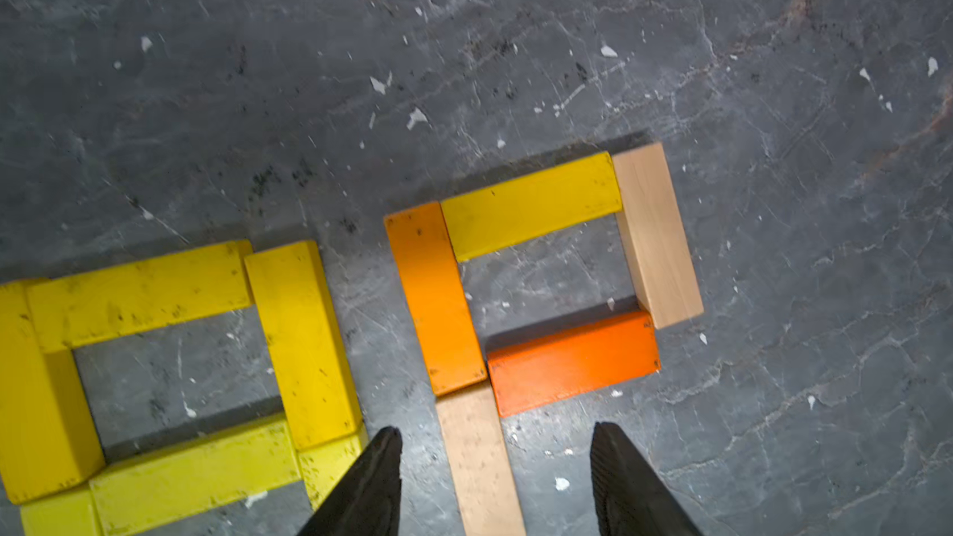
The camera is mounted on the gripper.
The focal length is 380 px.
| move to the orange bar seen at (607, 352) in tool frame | 6 centimetres right, 5 centimetres down, 9 centimetres forward |
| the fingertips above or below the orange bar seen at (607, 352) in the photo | below |
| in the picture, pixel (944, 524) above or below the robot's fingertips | below |
